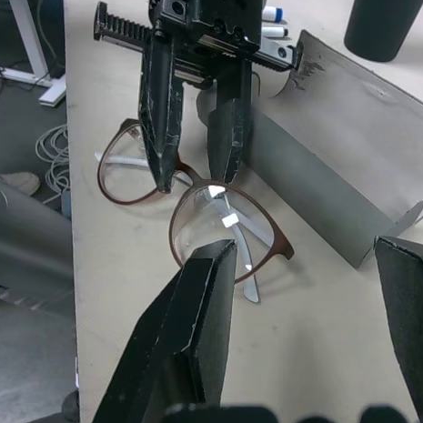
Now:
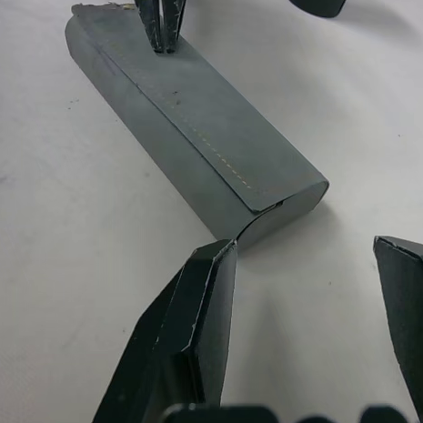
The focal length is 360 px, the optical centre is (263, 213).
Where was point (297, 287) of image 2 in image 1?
[339, 340]
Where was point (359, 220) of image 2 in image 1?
hidden
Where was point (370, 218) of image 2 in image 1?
hidden
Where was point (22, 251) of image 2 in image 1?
[110, 312]
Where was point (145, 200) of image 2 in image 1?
hidden
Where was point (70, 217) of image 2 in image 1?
[145, 281]
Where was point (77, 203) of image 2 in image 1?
[151, 267]
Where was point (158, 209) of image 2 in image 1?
hidden
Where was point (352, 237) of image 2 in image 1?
hidden
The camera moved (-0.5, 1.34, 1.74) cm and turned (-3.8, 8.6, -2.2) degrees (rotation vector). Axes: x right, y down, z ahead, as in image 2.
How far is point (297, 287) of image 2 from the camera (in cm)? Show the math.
In image 1: (339, 340)
Lens distortion: small
With the camera's turn undone = (339, 340) rotated by (3.8, -8.6, 2.2) degrees = (279, 313)
Disparity in y = 313 - 287 = 26 px
Pixels from centre = 313 - 213 = 100 px
Depth = (focal length * move down - pixels from centre * move ahead) / disparity = (360 * 1.34 - 100 * 1.74) / 26 = (482.4 - 174) / 26 = 308.4 / 26 = 11.9 cm
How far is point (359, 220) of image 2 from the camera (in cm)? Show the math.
In image 1: hidden, so can't triangulate
Depth by eye: about 14.4 cm
